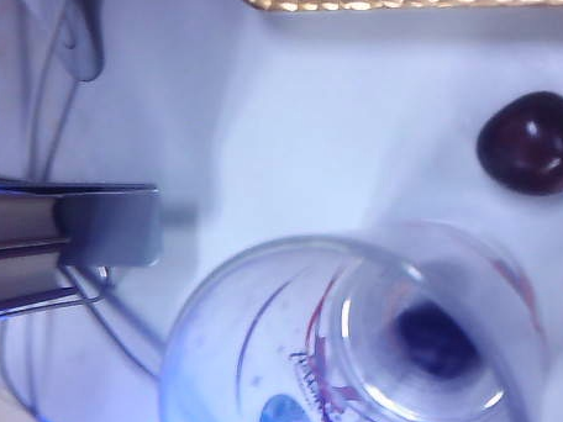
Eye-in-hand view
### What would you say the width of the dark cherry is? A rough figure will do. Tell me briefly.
The dark cherry is roughly 27 mm across.

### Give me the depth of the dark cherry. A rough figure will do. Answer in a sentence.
The distance from the camera to the dark cherry comes out to 187 mm.

